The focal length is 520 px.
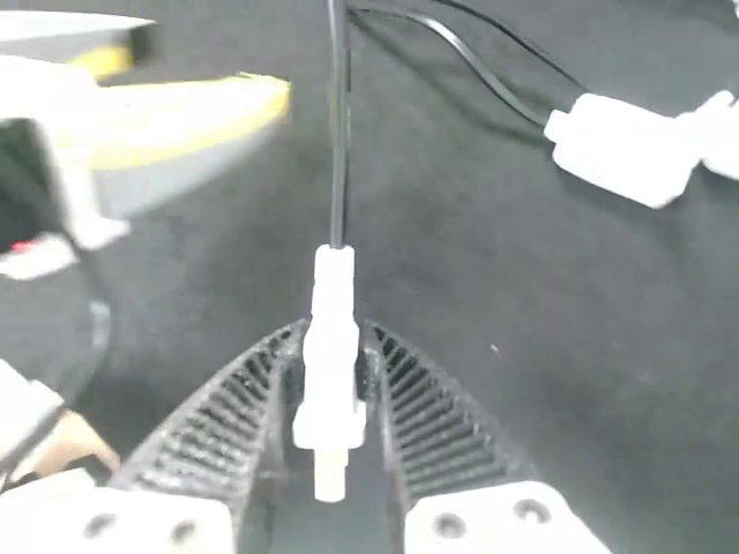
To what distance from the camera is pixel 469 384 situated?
22.0 cm

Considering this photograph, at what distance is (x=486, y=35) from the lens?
0.254 m

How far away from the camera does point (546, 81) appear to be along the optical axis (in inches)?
9.69

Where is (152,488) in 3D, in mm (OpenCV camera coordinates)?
(-32, 33, 80)

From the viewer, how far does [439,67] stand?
253 mm

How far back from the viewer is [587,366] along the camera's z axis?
8.52 inches

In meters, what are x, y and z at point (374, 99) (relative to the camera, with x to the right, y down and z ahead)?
(0.006, -0.082, 0.253)

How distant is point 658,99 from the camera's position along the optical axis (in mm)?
239

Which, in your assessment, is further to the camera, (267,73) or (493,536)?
(267,73)

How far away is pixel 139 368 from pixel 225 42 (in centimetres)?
16.7

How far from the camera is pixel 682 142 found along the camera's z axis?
0.211 metres

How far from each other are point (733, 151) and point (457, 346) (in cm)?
13.9

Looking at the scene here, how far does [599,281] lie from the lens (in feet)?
0.733

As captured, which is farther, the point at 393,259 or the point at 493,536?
the point at 393,259

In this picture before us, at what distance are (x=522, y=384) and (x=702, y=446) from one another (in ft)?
0.234

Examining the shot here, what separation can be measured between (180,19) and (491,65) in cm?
16.2

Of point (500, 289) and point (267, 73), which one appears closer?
point (500, 289)

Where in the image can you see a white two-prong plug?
[329, 345]
